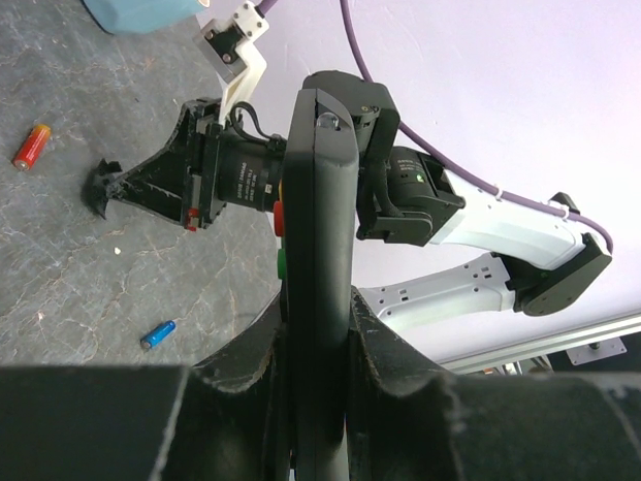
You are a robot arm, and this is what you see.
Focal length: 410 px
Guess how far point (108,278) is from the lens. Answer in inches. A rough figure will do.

13 inches

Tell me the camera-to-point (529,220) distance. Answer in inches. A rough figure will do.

15 inches

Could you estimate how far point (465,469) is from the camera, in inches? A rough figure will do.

1 inch

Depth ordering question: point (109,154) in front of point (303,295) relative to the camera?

No

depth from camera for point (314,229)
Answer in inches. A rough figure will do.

3 inches

